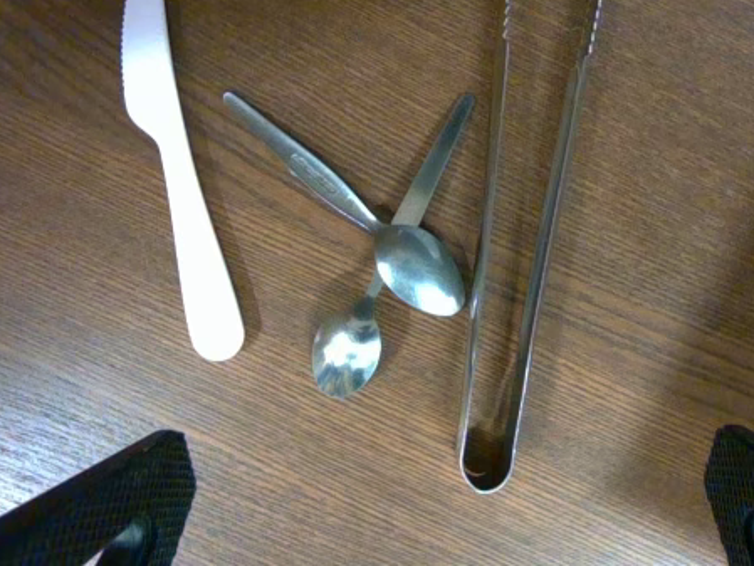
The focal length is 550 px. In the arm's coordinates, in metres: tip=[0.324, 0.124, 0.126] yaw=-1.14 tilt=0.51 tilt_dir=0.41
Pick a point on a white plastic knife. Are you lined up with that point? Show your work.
White plastic knife: at (151, 96)
Spot straight below the gripper: (446, 362)
Gap right in the image: about -0.123 m
Gap up in the image: about 0.111 m
Image right, in the arm's axes = (cos(yaw), sin(yaw)) = (cos(-1.14), sin(-1.14)) = (0.418, -0.909)
Image up, in the arm's axes = (-sin(yaw), cos(yaw)) = (0.909, 0.418)
Move = gap right * image right + gap up * image up = -0.123 * (0.418, -0.909) + 0.111 * (0.909, 0.418) = (0.049, 0.158) m
Goal = tip + move = (0.324, 0.124) + (0.049, 0.158) = (0.373, 0.282) m
Distance to move = sqrt(0.049^2 + 0.158^2) = 0.165 m
Lined up (within 0.02 m)? 0.165 >= 0.02, so no
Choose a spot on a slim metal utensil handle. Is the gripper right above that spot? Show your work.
Slim metal utensil handle: at (487, 481)
Spot straight below the gripper: (446, 362)
Gap right in the image: about 0.018 m
Gap up in the image: about -0.049 m
Image right, in the arm's axes = (cos(yaw), sin(yaw)) = (cos(-1.14), sin(-1.14)) = (0.418, -0.909)
Image up, in the arm's axes = (-sin(yaw), cos(yaw)) = (0.909, 0.418)
Move = gap right * image right + gap up * image up = 0.018 * (0.418, -0.909) + (-0.049) * (0.909, 0.418) = (-0.037, -0.037) m
Goal = tip + move = (0.324, 0.124) + (-0.037, -0.037) = (0.287, 0.087) m
Distance to move = sqrt((-0.037)^2 + (-0.037)^2) = 0.052 m
Lined up (within 0.02 m)? 0.052 >= 0.02, so no
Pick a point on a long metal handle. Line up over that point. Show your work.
Long metal handle: at (308, 168)
Spot straight below the gripper: (446, 362)
Gap right in the image: about -0.059 m
Gap up in the image: about 0.081 m
Image right, in the arm's axes = (cos(yaw), sin(yaw)) = (cos(-1.14), sin(-1.14)) = (0.418, -0.909)
Image up, in the arm's axes = (-sin(yaw), cos(yaw)) = (0.909, 0.418)
Move = gap right * image right + gap up * image up = -0.059 * (0.418, -0.909) + 0.081 * (0.909, 0.418) = (0.049, 0.087) m
Goal = tip + move = (0.324, 0.124) + (0.049, 0.087) = (0.373, 0.211) m
Distance to move = sqrt(0.049^2 + 0.087^2) = 0.100 m
Already lined up (within 0.02 m)? 0.100 >= 0.02, so no
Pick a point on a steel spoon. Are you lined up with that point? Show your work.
Steel spoon: at (415, 262)
Spot straight below the gripper: (446, 362)
Gap right in the image: about -0.013 m
Gap up in the image: about 0.042 m
Image right, in the arm's axes = (cos(yaw), sin(yaw)) = (cos(-1.14), sin(-1.14)) = (0.418, -0.909)
Image up, in the arm's axes = (-sin(yaw), cos(yaw)) = (0.909, 0.418)
Move = gap right * image right + gap up * image up = -0.013 * (0.418, -0.909) + 0.042 * (0.909, 0.418) = (0.033, 0.029) m
Goal = tip + move = (0.324, 0.124) + (0.033, 0.029) = (0.357, 0.153) m
Distance to move = sqrt(0.033^2 + 0.029^2) = 0.044 m
Lined up (within 0.02 m)? 0.044 >= 0.02, so no
